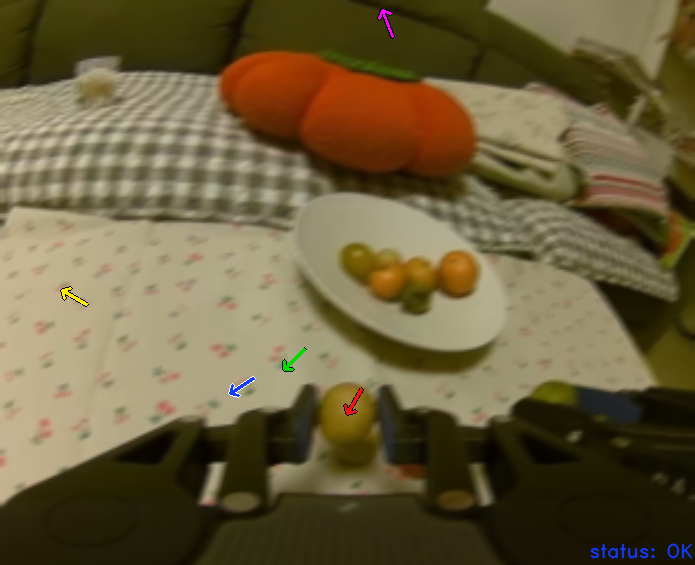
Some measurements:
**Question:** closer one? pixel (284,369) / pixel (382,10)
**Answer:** pixel (284,369)

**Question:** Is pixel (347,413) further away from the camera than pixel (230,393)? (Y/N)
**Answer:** N

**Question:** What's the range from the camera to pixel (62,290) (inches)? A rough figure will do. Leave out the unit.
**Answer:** 9

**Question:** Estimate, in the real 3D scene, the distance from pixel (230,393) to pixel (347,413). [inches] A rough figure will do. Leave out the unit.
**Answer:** 4

